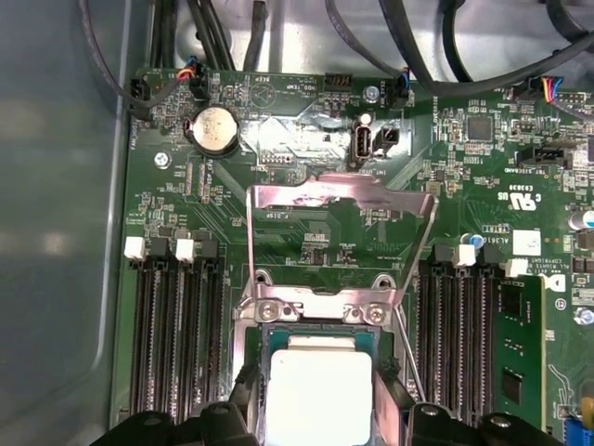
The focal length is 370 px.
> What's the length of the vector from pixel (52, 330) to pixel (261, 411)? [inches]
It comes to 3.5in.
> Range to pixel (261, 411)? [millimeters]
About 157mm from the camera.
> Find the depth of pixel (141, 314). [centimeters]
Around 16.0cm.
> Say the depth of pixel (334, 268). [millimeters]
Estimated at 168mm.
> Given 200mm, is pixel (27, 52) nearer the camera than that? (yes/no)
Yes
